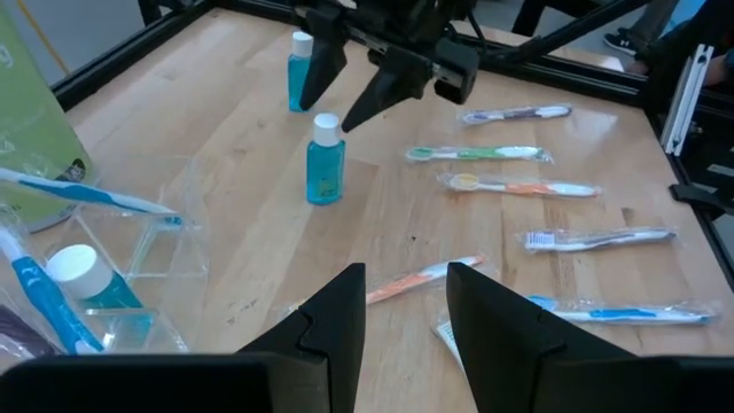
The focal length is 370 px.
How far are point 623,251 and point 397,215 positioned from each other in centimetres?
23.5

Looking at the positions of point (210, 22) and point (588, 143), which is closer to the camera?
point (588, 143)

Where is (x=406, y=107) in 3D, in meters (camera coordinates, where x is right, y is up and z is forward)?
(0.049, 0.138, 0.497)

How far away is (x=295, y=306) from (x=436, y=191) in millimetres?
197

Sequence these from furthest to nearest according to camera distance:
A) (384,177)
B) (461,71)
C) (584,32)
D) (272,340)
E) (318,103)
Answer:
(584,32) > (318,103) > (384,177) > (461,71) > (272,340)

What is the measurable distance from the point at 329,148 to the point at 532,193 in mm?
241

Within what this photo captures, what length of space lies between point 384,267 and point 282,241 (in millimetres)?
94

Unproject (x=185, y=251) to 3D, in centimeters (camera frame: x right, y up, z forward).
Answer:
(-15.7, -3.5, 31.4)

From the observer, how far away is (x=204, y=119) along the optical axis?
1.404ft

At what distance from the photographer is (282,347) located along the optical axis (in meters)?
0.060

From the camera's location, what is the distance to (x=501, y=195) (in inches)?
16.03

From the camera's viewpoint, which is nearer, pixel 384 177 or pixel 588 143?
pixel 384 177

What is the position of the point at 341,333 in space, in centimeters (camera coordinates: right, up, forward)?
(-0.5, -2.2, 6.7)

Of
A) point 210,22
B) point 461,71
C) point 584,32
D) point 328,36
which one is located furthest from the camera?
point 210,22

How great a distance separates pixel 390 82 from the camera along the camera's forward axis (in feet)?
0.961

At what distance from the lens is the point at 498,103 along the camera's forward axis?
1.752 ft

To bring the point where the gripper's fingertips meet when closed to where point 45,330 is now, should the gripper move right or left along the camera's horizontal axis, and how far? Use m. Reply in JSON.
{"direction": "left", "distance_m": 0.172}

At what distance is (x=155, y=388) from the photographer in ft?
0.118

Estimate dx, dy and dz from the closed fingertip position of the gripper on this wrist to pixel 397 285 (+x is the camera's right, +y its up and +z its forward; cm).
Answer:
(1.3, -4.4, 20.5)

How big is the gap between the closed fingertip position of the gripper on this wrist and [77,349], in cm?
18.3

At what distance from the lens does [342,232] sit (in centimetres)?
34.8

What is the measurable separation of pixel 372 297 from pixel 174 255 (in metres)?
0.169

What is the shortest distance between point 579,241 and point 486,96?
263mm

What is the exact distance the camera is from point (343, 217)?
0.360m

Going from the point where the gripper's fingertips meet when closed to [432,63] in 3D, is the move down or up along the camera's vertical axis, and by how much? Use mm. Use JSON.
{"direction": "up", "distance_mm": 133}

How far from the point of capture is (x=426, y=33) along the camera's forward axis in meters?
0.289
